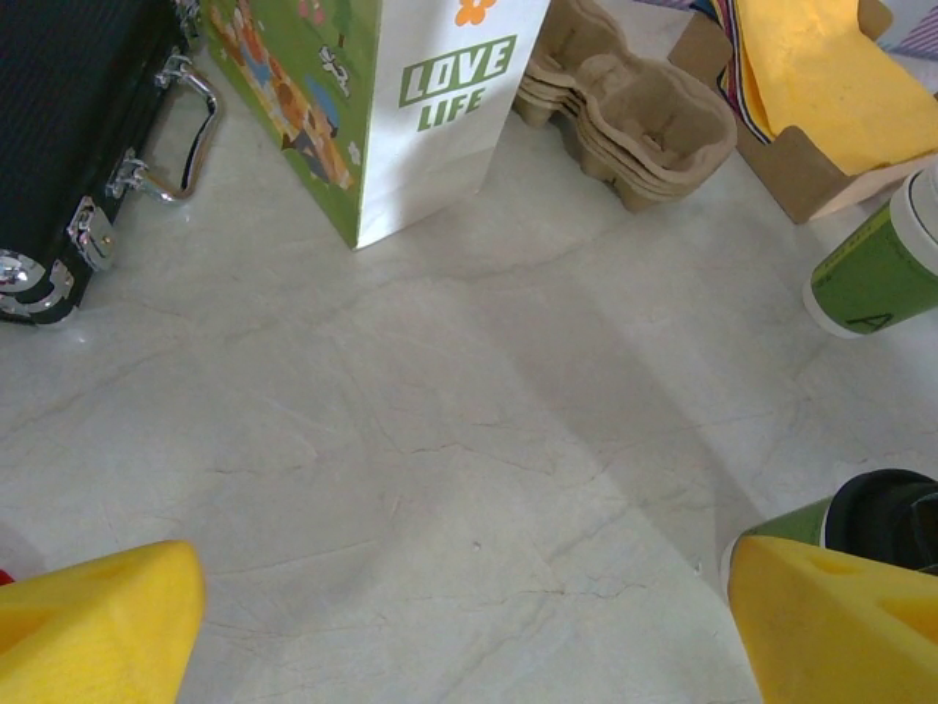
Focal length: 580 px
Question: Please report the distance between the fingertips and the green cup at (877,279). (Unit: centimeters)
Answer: 41.4 centimeters.

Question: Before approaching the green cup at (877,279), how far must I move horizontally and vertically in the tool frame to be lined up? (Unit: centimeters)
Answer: 28.2 centimeters right / 5.1 centimeters down.

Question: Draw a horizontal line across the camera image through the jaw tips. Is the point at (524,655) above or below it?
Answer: Below.

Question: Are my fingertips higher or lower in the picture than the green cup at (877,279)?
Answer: Lower.

